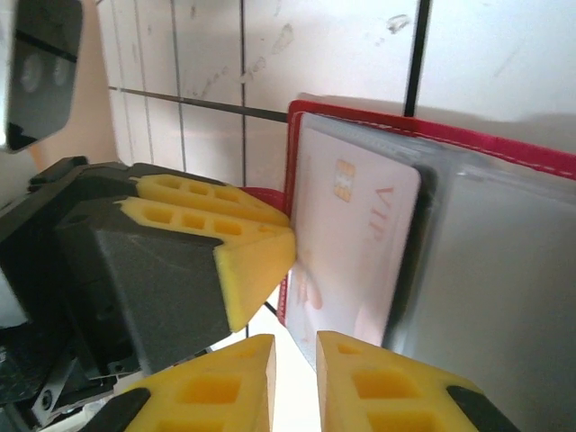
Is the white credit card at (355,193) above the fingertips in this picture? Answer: yes
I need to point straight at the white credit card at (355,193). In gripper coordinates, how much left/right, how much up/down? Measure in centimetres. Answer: 1.8 centimetres right, 3.1 centimetres up
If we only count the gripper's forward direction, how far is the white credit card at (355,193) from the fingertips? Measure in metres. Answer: 0.032 metres
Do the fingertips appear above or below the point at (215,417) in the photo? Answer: above
